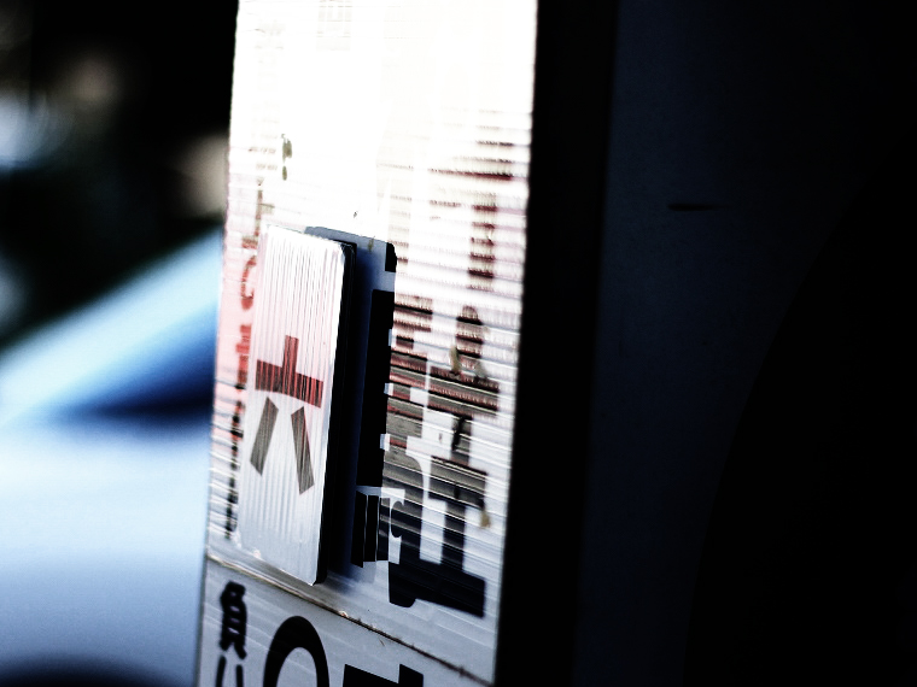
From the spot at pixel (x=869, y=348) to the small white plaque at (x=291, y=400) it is 193 millimetres.
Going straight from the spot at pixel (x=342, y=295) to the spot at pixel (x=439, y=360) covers 52 millimetres.
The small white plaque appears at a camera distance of 696 millimetres.
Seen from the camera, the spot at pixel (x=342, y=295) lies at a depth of 666 millimetres.
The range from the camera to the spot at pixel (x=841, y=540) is 663 millimetres.
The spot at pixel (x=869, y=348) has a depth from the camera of 661 millimetres.
